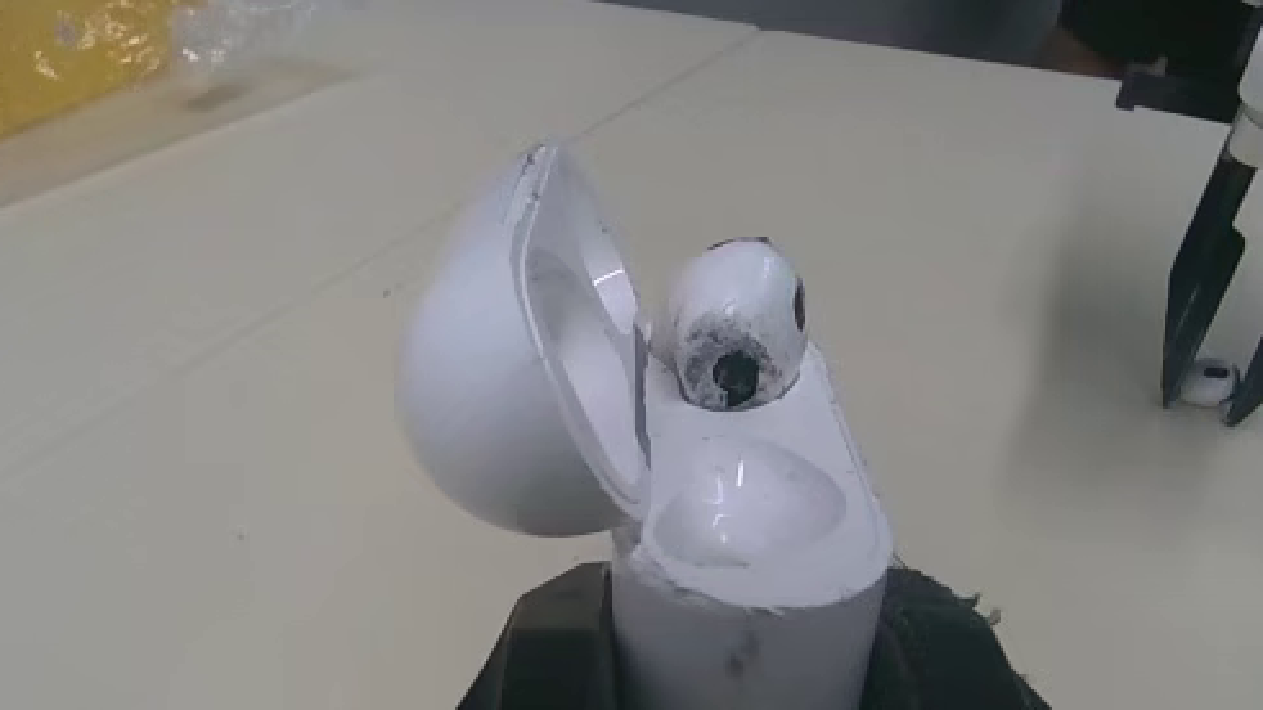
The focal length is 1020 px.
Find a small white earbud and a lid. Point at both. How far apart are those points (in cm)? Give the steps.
Small white earbud: pixel (739, 297), depth: about 8.0 cm
Lid: pixel (523, 356), depth: about 6.9 cm
Difference across the image: about 1.7 cm
Depth difference = 8.0 - 6.9 = 1.1 cm
Total distance = sqrt(difference across the image^2 + depth difference^2) = sqrt(1.7^2 + 1.1^2) = 2.0 cm
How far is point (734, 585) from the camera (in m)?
0.068
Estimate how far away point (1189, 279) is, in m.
0.274
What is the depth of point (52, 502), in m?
0.252
